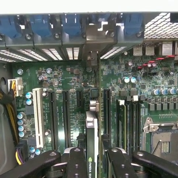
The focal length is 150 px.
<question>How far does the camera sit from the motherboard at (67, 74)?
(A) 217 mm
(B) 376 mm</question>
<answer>A</answer>
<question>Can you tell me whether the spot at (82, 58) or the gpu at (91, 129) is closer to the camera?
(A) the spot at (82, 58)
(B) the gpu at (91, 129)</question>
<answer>B</answer>
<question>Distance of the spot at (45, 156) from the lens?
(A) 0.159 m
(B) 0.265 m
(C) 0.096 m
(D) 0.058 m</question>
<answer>C</answer>
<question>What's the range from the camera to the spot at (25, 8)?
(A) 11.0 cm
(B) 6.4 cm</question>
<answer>B</answer>
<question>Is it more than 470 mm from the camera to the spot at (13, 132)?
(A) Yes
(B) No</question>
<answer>B</answer>
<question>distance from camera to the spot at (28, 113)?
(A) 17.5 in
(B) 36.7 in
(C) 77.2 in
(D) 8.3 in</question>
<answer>D</answer>
